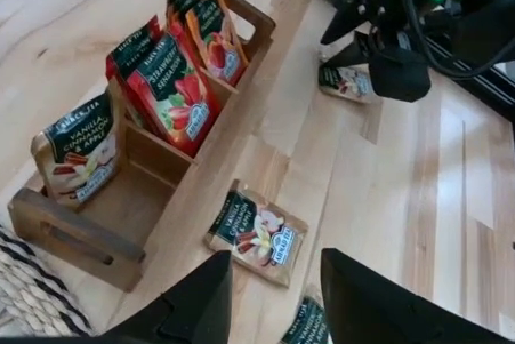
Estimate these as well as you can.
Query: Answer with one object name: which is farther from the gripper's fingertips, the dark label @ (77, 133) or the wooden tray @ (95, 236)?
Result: The dark label
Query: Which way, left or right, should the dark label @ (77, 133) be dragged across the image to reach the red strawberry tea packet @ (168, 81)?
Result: Right
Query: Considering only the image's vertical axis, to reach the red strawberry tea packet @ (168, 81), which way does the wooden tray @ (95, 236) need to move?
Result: Up
